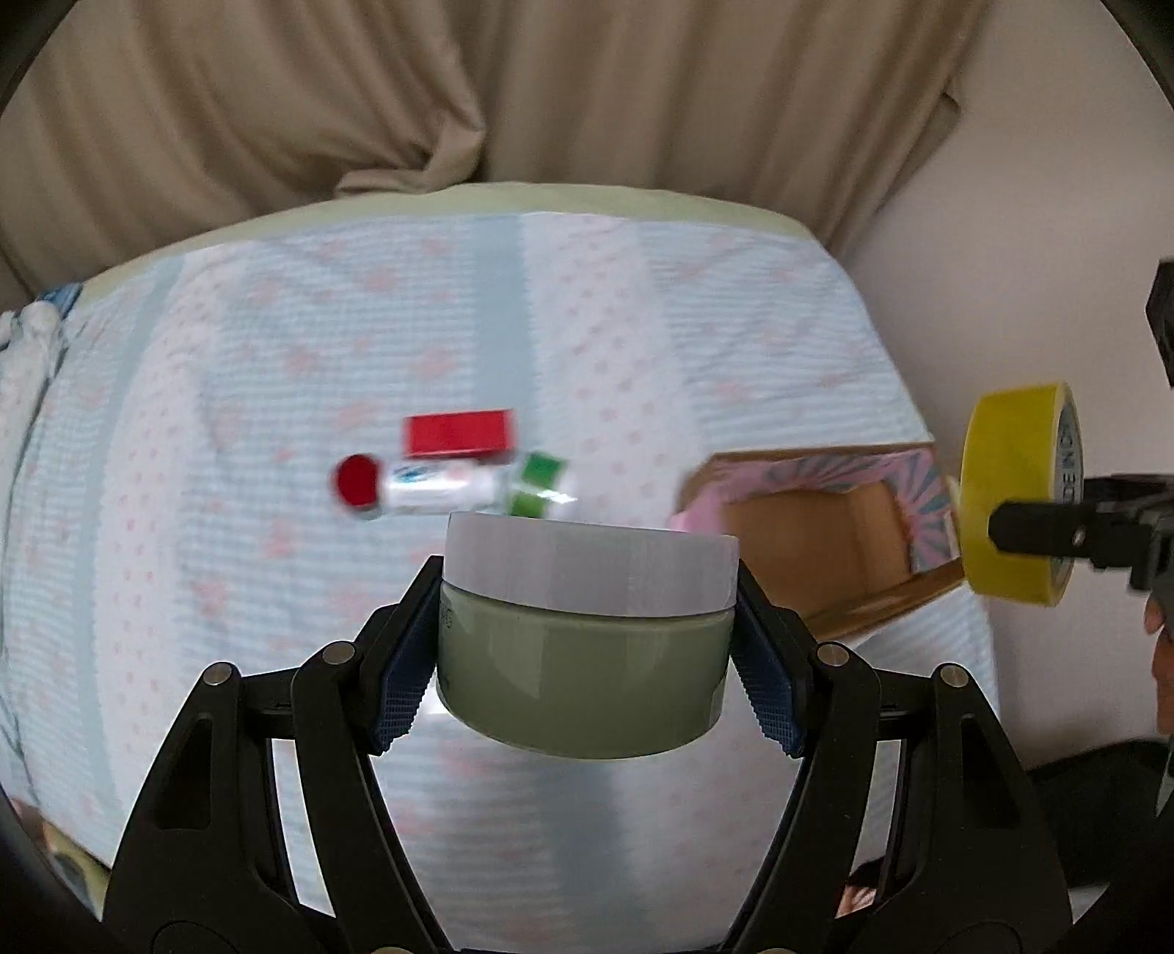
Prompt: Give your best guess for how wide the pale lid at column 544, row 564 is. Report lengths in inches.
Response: 0.6 in.

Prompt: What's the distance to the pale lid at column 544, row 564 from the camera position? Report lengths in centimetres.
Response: 7.5 cm.

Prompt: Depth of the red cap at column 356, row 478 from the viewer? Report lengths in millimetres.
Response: 382 mm.

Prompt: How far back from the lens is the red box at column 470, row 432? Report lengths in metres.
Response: 0.413 m.

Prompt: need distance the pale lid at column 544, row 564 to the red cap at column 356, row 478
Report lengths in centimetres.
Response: 37.1 cm.

